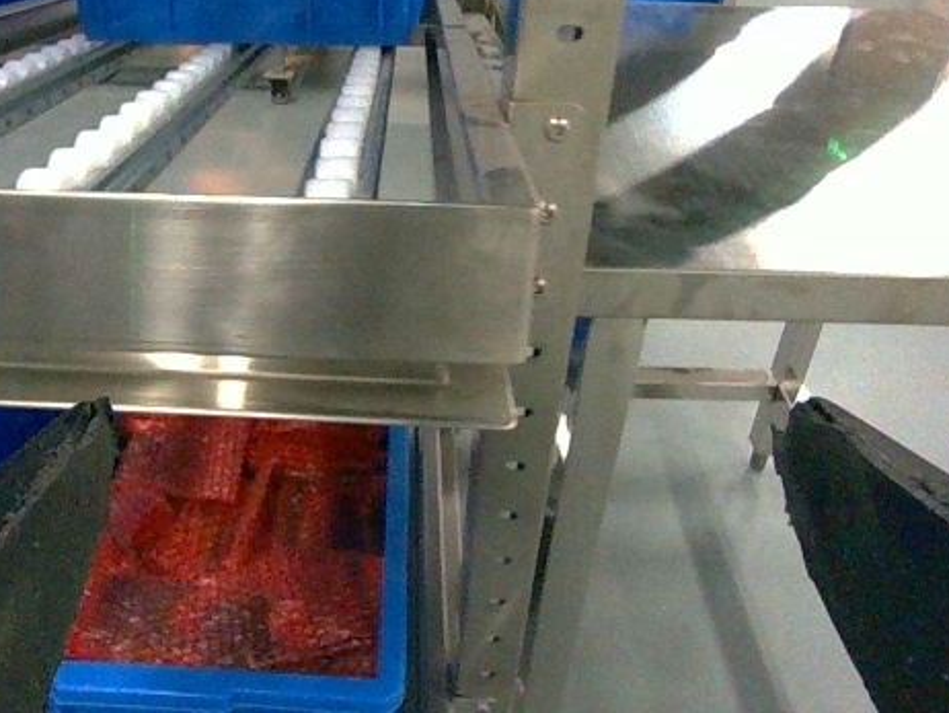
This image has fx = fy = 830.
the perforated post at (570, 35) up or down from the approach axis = Down
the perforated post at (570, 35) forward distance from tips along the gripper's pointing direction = 32.5 cm
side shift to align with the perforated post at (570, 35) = Right 8.5 cm
